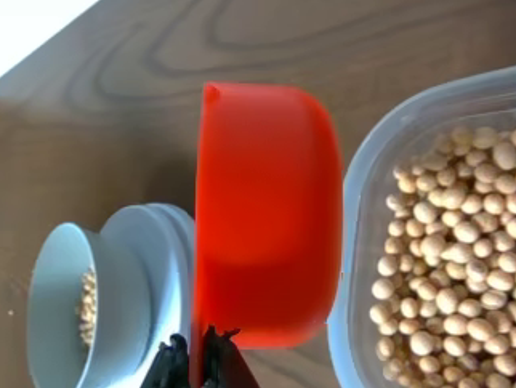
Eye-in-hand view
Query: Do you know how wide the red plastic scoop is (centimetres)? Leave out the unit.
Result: 3.3
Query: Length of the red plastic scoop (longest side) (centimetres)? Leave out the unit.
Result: 6.1
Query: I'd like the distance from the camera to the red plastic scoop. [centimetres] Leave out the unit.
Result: 11.3
